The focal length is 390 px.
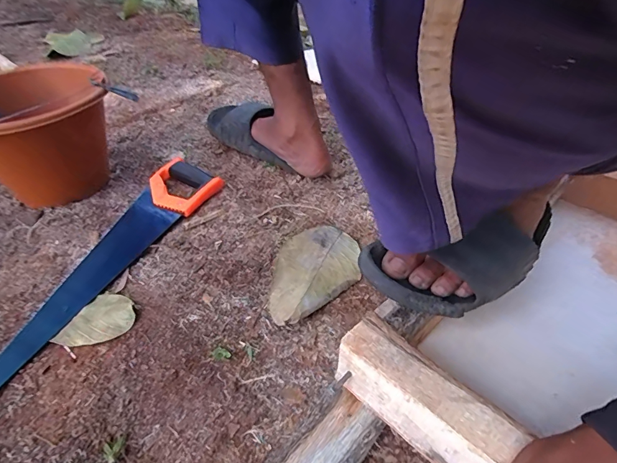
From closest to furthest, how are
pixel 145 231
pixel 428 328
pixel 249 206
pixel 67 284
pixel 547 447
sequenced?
pixel 547 447 → pixel 428 328 → pixel 67 284 → pixel 145 231 → pixel 249 206

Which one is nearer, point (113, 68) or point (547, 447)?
point (547, 447)

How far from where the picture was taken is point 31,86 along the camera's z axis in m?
0.699

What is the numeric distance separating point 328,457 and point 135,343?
9.71 inches

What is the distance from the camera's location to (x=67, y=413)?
1.229 feet

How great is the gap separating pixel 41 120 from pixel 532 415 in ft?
2.179

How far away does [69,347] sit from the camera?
42.3cm

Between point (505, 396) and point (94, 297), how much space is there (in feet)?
1.528

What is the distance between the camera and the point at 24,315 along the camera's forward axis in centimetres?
45.8

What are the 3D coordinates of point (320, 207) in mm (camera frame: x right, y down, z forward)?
(19, -39, 645)

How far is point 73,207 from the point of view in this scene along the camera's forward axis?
62.2cm

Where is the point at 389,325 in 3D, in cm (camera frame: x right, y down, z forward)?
(7.0, 8.2, 34.8)

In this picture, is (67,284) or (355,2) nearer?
(355,2)

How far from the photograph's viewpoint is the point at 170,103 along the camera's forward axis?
962 mm

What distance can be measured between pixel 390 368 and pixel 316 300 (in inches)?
6.88

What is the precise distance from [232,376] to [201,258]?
190mm

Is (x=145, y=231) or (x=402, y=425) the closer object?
(x=402, y=425)

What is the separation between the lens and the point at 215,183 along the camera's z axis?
655mm

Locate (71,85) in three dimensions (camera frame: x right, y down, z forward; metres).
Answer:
(-0.477, -0.293, 0.752)

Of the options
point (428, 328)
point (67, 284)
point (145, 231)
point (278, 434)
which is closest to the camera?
point (278, 434)

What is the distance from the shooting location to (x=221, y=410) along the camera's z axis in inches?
15.10

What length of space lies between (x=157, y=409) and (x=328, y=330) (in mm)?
201

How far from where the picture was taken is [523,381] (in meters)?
0.392
